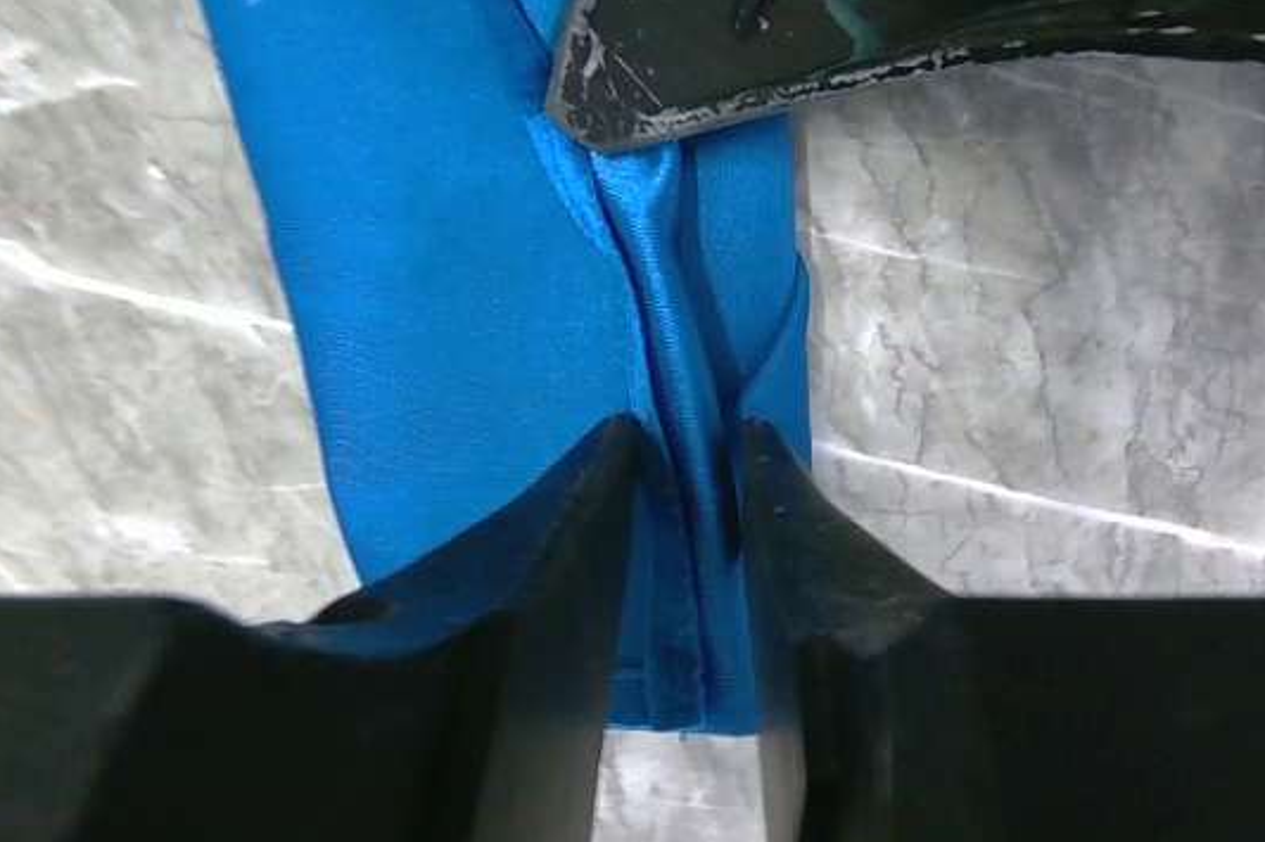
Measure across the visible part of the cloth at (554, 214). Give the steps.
Actual size ≈ 9.0 cm
Edges: (286, 290), (789, 148)
Size in the image = √((789 − 286)² + (290 − 148)²) = 523 px
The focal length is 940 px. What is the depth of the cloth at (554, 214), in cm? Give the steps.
Distance from the camera = focal length × actual size ÷ size in the image = 940 × 9.0 ÷ 523 = 16.2 cm
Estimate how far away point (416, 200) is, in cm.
15.4
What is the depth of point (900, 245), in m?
0.165
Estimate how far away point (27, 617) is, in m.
0.034
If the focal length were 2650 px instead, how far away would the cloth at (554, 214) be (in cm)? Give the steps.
Distance from the camera = focal length × actual size ÷ size in the image = 2650 × 9.0 ÷ 523 = 45.6 cm
